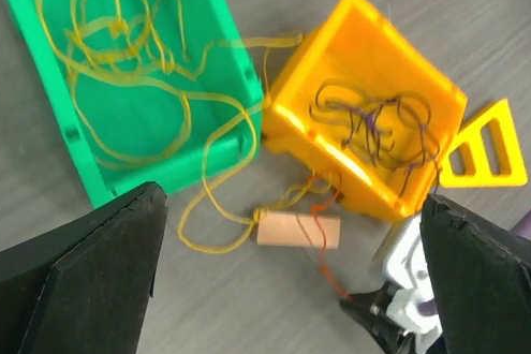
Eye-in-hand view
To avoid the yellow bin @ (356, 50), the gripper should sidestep left.
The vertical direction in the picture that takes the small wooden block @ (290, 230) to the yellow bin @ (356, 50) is up.
